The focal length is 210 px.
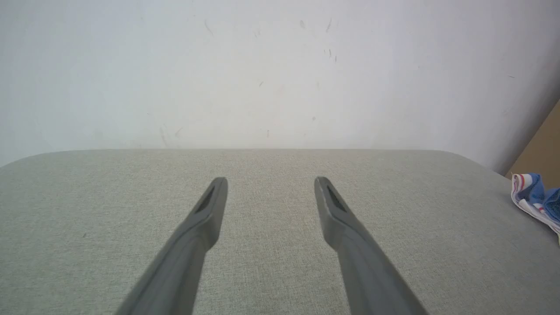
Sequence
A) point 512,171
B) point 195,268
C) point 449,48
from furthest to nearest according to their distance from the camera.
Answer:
point 512,171 > point 449,48 > point 195,268

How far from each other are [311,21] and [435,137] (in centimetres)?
56.8

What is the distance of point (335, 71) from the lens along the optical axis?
0.539m

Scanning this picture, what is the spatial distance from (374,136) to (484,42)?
0.403 m

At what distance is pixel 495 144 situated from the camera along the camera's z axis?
804 mm

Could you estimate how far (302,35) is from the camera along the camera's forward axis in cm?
48.2

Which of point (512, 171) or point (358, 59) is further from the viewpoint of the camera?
point (512, 171)

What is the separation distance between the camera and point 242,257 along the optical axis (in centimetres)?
22.1

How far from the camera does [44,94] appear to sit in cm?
43.5

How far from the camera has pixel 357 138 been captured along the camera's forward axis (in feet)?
2.157

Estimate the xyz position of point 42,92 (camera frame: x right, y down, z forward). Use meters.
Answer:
(-0.510, -0.162, 0.432)

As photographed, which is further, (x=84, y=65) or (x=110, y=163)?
(x=84, y=65)

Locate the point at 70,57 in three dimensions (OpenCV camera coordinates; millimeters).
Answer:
(-427, -224, 413)

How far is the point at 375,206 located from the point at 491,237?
16.3cm

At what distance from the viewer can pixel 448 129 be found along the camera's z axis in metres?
0.712

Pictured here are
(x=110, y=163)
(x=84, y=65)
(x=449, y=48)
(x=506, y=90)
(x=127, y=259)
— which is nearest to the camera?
(x=127, y=259)

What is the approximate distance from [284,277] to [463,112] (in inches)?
32.65

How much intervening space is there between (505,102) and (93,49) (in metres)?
1.203

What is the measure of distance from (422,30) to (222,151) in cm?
58.4

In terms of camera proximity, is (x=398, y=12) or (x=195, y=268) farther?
(x=398, y=12)

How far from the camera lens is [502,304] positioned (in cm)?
20.6

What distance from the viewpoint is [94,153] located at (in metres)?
0.391

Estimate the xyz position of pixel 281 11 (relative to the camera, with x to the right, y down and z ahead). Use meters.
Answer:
(0.004, -0.334, 0.450)
